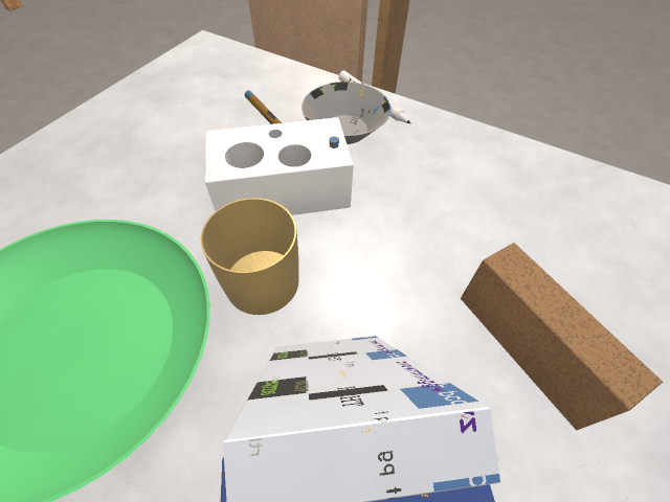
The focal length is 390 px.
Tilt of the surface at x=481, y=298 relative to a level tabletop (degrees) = 90
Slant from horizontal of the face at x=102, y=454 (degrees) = 34
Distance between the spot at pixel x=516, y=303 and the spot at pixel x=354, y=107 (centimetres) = 32.4
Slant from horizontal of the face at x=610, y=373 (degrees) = 0
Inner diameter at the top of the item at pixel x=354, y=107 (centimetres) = 10.3
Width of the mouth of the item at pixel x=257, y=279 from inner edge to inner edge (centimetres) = 7.0
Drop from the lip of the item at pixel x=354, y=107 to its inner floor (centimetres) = 3.0
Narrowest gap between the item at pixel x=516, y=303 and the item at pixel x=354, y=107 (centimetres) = 20.1
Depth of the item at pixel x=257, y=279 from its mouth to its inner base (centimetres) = 7.0
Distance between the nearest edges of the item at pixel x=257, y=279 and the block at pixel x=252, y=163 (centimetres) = 3.9
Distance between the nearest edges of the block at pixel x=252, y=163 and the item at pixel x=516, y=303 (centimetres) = 14.5
